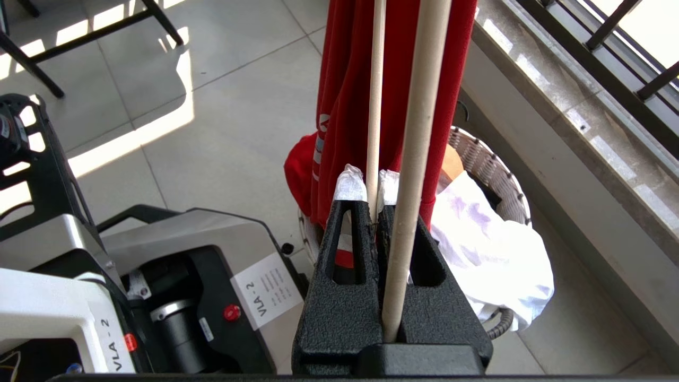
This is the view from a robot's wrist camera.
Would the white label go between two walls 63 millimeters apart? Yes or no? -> no
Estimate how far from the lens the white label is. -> approximately 614 millimeters
